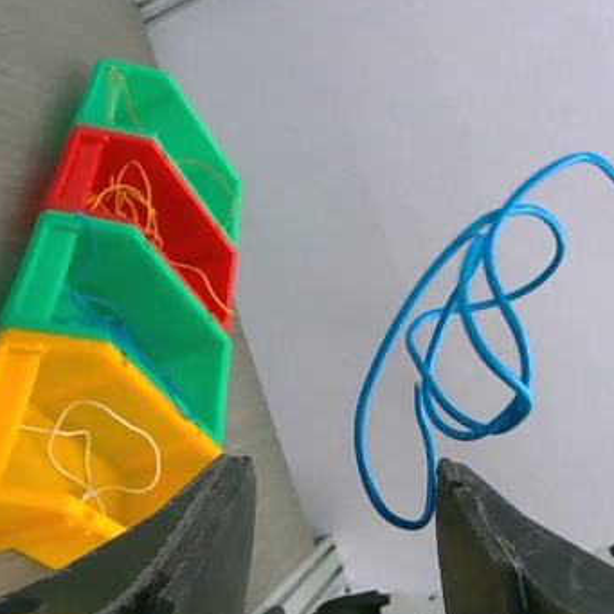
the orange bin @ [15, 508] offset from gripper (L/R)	left: 18 centimeters
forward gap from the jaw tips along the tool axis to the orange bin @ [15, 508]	11 centimeters
